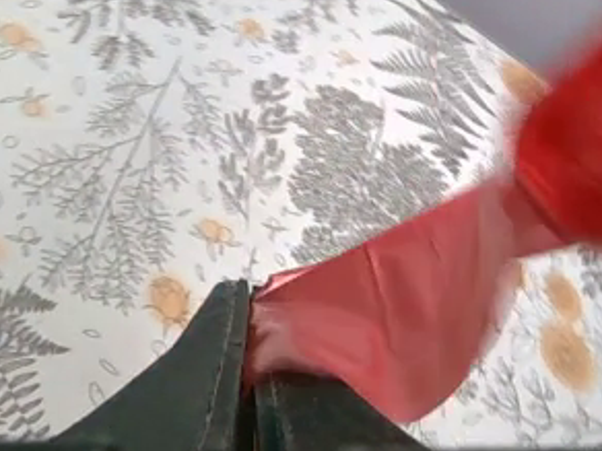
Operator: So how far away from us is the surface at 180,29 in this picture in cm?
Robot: 43 centimeters
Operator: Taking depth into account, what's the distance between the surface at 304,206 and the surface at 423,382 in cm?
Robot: 31 centimeters
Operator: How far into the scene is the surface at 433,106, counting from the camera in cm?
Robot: 52 centimeters
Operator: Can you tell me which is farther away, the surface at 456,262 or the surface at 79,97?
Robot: the surface at 79,97
